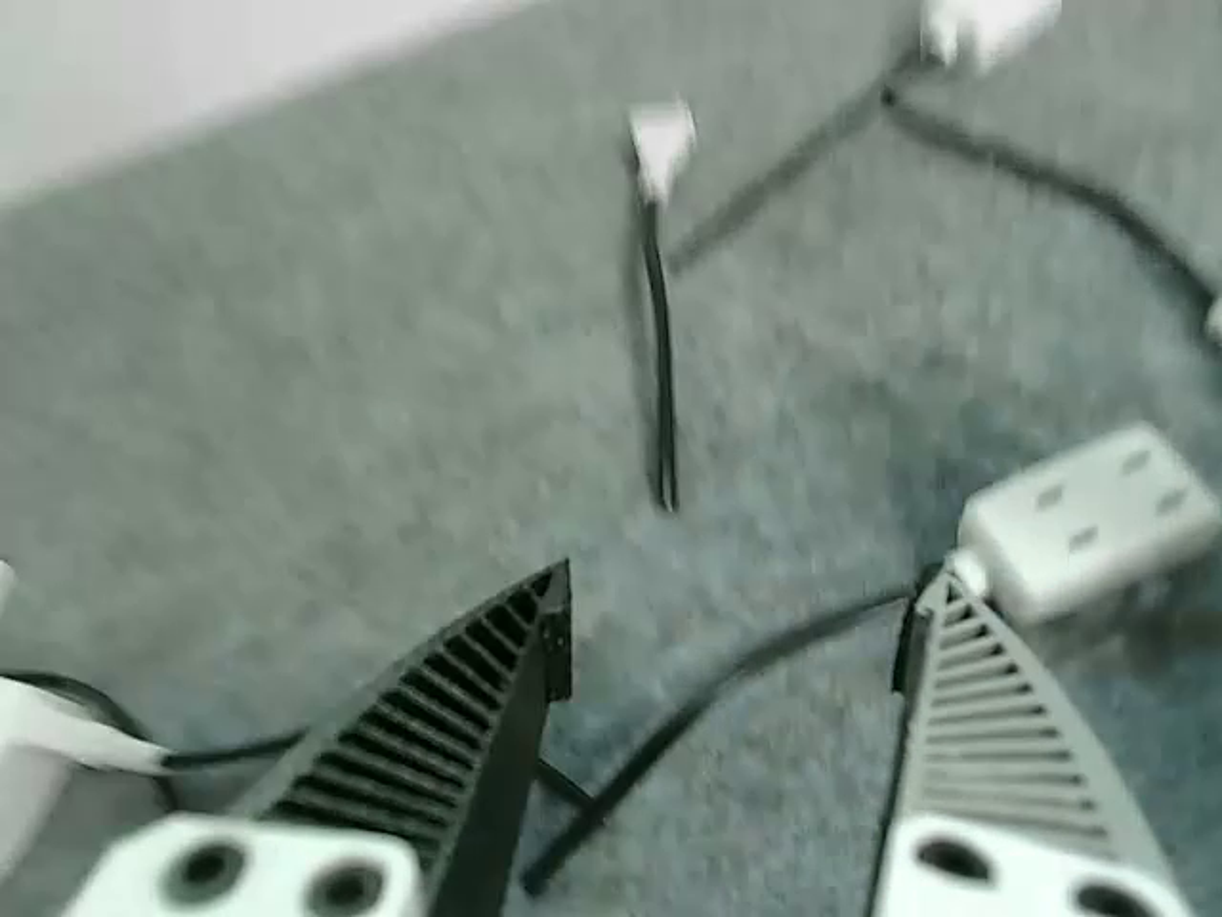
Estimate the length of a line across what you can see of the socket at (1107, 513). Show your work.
Actual size ~ 5.1 cm
Endpoints: (985, 572), (1194, 472)
Apparent size = sqrt((1194 - 985)**2 + (572 - 472)**2) = 232 px
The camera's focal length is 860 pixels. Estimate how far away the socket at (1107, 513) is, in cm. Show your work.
Depth = focal length * actual size / apparent size = 860 * 5.1 / 232 = 18.9 cm
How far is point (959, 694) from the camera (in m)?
0.094
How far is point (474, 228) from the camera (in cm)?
32.9
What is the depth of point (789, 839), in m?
0.191
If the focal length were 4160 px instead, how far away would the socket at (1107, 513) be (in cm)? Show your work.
Depth = focal length * actual size / apparent size = 4160 * 5.1 / 232 = 91.4 cm
